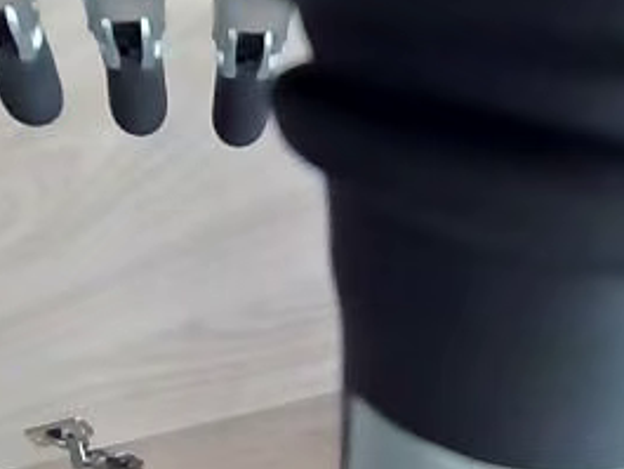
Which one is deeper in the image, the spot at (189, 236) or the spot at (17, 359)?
The spot at (17, 359)
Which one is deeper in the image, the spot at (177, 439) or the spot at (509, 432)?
The spot at (177, 439)
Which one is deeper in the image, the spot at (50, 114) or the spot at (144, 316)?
The spot at (144, 316)
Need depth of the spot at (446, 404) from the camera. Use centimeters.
6.8 centimeters
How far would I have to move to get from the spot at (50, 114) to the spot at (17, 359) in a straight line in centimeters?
33.8 centimeters
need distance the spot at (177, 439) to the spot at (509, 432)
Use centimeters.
45.4 centimeters
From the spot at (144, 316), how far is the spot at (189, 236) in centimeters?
7.5 centimeters
